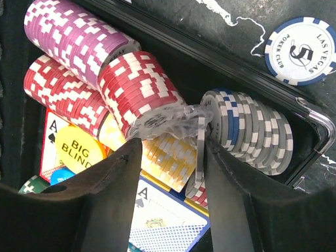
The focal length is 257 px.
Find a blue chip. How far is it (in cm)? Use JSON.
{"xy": [302, 50], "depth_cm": 14.9}
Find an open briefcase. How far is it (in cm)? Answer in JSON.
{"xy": [238, 78], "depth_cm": 13.7}
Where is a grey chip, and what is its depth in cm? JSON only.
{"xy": [200, 149], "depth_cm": 13.7}
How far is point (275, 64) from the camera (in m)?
0.158
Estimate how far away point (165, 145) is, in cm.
16.3
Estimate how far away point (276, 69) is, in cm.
15.8
